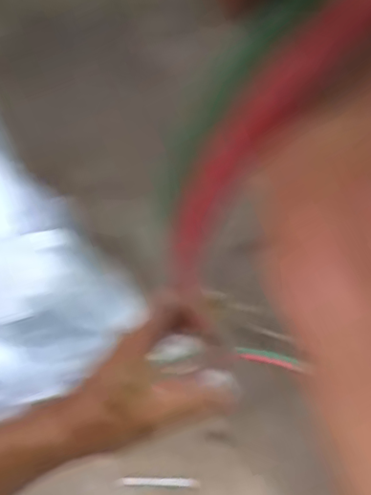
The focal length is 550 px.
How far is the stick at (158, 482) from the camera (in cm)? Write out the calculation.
Opposite edges: (117, 480), (199, 483)
True size ~ 19.2 cm
Size in pixels = sqrt((199 - 117)**2 + (483 - 480)**2) = 82 px
Distance = focal length * true size / size in pixels = 550 * 19.2 / 82 = 128.8 cm
